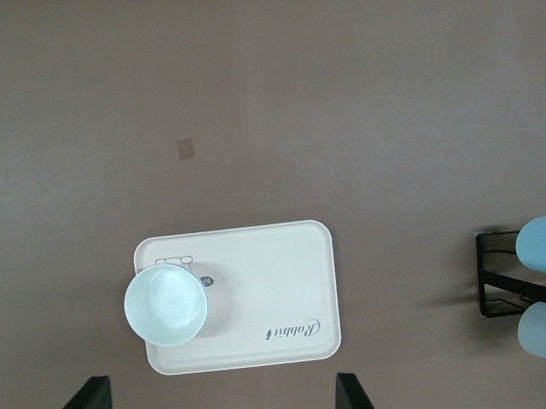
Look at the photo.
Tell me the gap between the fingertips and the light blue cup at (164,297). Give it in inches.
17.0 inches
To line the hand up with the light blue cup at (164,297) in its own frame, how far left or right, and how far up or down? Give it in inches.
left: 4.7 inches and down: 2.5 inches
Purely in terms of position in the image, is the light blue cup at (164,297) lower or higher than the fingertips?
higher
